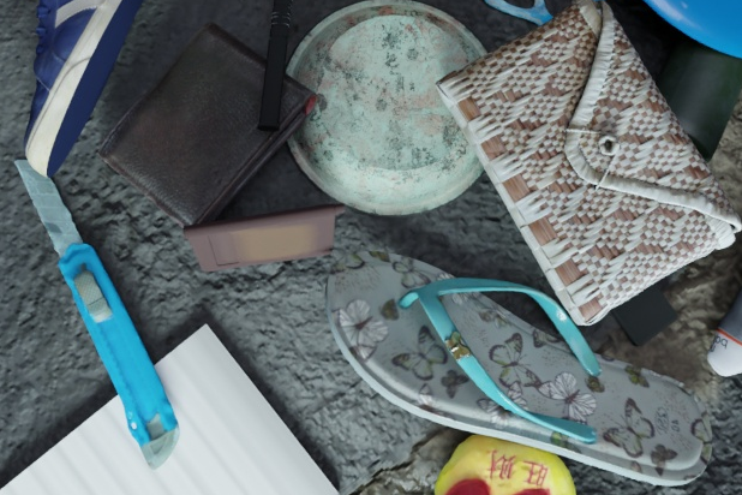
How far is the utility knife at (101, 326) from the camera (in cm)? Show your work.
Edges: (27, 160), (159, 465)
Actual size across the view: about 21.3 cm
Size in the image = sqrt((159 - 27)^2 + (465 - 160)^2) = 332 px
Focal length: about 1100 px
Depth = focal length * actual size / size in the image = 1100 * 21.3 / 332 = 70.6 cm
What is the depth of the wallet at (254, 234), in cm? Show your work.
Edges: (184, 235), (343, 210)
Actual size across the view: about 9.9 cm
Size in the image = sqrt((343 - 184)^2 + (235 - 210)^2) = 161 px
Depth = focal length * actual size / size in the image = 1100 * 9.9 / 161 = 67.6 cm
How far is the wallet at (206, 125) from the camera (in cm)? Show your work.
Edges: (262, 59), (143, 194)
Actual size across the view: about 11.8 cm
Size in the image = sqrt((262 - 143)^2 + (194 - 59)^2) = 180 px
Depth = focal length * actual size / size in the image = 1100 * 11.8 / 180 = 72.1 cm
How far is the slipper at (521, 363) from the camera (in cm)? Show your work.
Edges: (326, 294), (704, 473)
Actual size across the view: about 26.1 cm
Size in the image = sqrt((704 - 326)^2 + (473 - 294)^2) = 418 px
Depth = focal length * actual size / size in the image = 1100 * 26.1 / 418 = 68.7 cm
